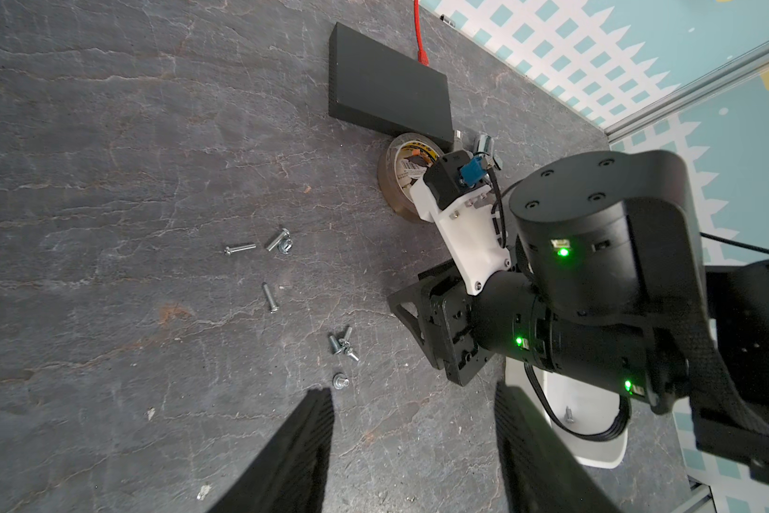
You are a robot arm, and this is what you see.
the tape roll less than 20 cm from the end effector fingertips
Write 1 for yes and 0 for no.
Answer:
0
